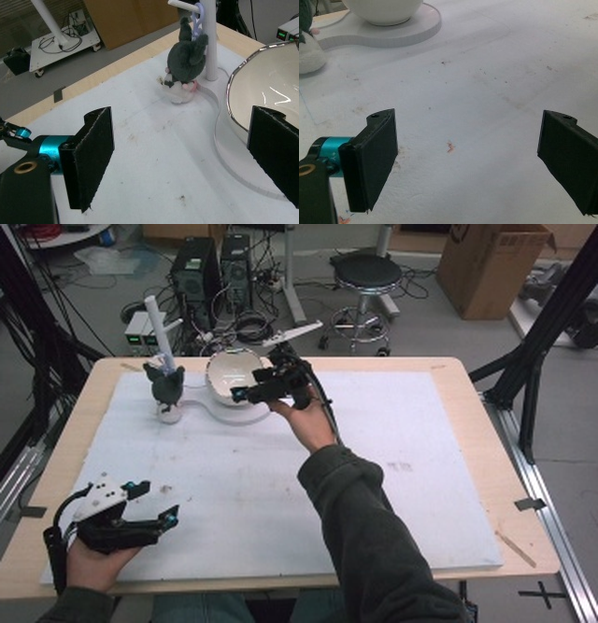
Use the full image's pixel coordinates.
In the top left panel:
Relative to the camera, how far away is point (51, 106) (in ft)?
1.578

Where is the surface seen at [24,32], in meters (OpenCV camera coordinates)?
(-1.313, -0.834, 2.193)

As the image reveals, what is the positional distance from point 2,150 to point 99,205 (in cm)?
25.4

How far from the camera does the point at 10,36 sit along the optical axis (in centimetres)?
215.9

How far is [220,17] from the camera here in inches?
48.32

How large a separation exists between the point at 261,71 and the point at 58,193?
33.2 centimetres

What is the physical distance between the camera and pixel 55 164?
0.073 m

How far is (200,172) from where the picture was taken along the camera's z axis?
0.265 m

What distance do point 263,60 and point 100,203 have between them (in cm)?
28.1

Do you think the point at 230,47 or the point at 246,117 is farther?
the point at 230,47

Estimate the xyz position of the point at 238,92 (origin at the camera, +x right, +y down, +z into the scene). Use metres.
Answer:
(0.112, -0.025, 0.249)

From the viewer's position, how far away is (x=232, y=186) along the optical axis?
9.57 inches

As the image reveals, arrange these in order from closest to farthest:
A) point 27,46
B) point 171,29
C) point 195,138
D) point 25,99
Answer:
point 195,138 → point 25,99 → point 171,29 → point 27,46

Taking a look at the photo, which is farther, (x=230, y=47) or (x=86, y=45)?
(x=86, y=45)

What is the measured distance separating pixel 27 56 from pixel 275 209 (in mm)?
2275

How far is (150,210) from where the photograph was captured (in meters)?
0.252

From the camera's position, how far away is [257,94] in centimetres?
26.2
